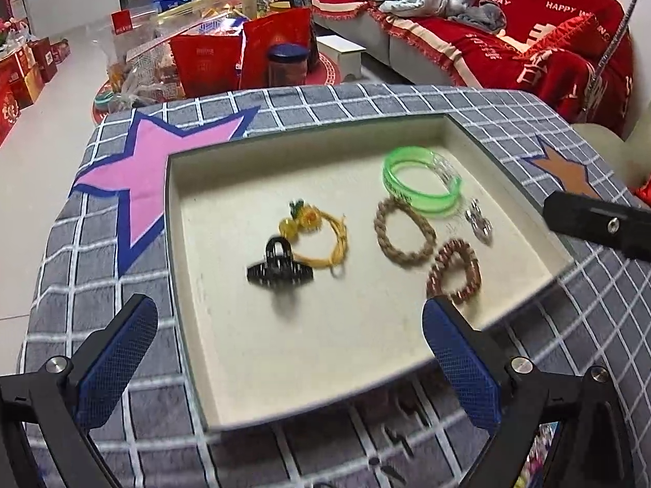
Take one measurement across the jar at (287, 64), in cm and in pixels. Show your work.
Physical size ≈ 8.6 cm
Endpoints: (268, 65), (307, 64)
Size in the image = sqrt((307 - 268)^2 + (65 - 64)^2) = 39 px
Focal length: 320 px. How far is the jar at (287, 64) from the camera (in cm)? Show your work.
Distance from the camera = focal length * physical size / size in the image = 320 * 8.6 / 39 = 70.6 cm
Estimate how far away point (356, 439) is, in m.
0.139
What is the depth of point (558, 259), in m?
0.200
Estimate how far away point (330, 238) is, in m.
0.235
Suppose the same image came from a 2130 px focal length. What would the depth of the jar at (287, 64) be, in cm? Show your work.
Distance from the camera = focal length * physical size / size in the image = 2130 * 8.6 / 39 = 469.7 cm
